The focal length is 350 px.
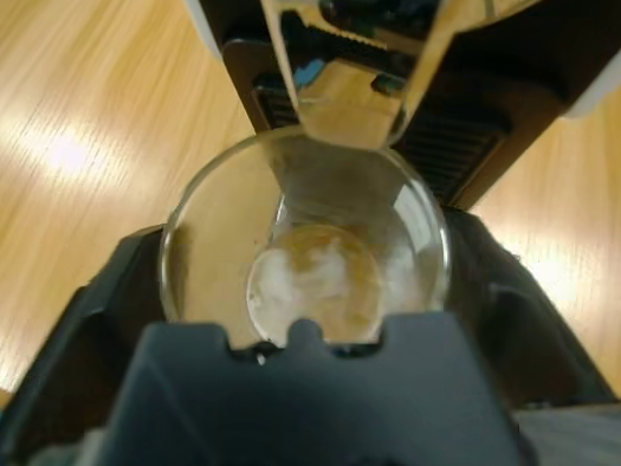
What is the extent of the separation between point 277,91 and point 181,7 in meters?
0.242

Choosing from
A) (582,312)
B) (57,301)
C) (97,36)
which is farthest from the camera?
(97,36)

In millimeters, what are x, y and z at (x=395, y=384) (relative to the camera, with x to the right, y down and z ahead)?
(12, 21, 48)

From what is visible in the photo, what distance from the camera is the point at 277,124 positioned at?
113mm

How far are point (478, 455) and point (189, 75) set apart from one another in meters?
0.271

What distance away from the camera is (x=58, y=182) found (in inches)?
8.99

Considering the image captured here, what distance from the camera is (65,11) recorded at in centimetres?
28.3

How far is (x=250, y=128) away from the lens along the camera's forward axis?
0.231m

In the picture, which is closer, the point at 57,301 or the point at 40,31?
the point at 57,301

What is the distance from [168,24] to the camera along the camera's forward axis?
26.8cm

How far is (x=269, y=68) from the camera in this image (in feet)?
0.299

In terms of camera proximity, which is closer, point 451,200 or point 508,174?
point 451,200

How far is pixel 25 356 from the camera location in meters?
0.191

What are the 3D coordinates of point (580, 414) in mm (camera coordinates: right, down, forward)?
(39, 26, 50)

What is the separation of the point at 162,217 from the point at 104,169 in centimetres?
5.7

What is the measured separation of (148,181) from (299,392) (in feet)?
0.692

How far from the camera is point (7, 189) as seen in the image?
0.754 ft
